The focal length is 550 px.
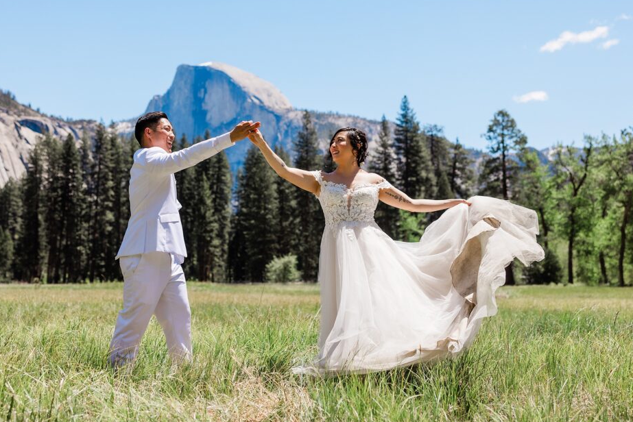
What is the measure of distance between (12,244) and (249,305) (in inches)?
2586

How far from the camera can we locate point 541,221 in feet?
172

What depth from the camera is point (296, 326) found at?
698 centimetres

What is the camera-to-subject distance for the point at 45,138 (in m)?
67.1

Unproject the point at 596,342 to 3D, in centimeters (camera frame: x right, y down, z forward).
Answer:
(330, 156, 665)

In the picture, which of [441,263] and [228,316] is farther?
[228,316]

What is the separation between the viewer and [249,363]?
18.5 ft

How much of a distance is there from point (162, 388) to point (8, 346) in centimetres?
203

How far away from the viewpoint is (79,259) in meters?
62.5

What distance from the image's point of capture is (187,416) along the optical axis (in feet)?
12.7

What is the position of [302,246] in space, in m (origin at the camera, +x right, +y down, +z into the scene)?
(-1.56, 4.07, 62.70)

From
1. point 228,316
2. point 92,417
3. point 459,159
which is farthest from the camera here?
point 459,159

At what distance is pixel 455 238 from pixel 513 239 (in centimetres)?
57

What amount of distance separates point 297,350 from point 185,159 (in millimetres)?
2419

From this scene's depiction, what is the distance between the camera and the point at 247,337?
653 centimetres

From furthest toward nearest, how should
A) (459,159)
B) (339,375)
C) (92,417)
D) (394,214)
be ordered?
(459,159)
(394,214)
(339,375)
(92,417)

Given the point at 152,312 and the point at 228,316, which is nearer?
the point at 152,312

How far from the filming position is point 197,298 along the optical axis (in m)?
19.5

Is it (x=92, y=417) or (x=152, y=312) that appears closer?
(x=92, y=417)

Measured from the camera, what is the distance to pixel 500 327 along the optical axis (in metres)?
9.10

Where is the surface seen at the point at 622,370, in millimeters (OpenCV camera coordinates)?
(2879, 1507, 5313)

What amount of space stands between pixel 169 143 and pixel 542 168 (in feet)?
166

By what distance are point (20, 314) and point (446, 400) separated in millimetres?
8349
